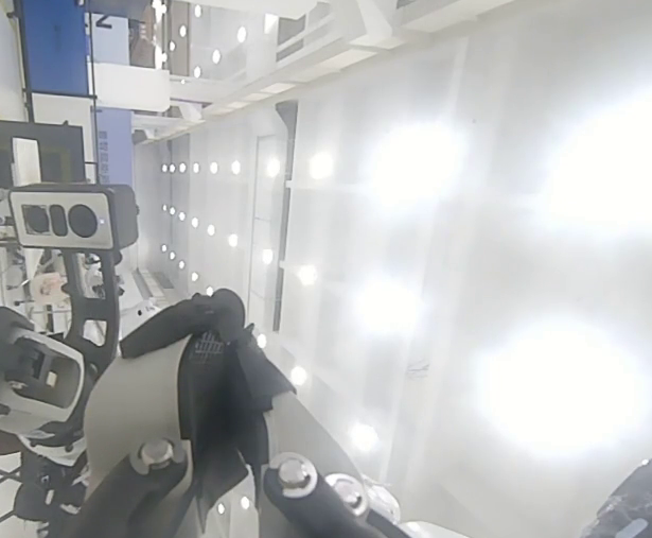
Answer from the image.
| line length the surface at (97,140) to the surface at (286,183) (feet) | 7.9 |
| line length the surface at (472,330) to the surface at (172,521) (feet) | 14.4 |
| line length the surface at (314,131) to the surface at (609,348) (feet) | 12.9 |
| the surface at (286,183) minus the surface at (172,521) depth (feet) | 21.0 |
| the surface at (97,140) distance from lens (feet) | 18.5 |
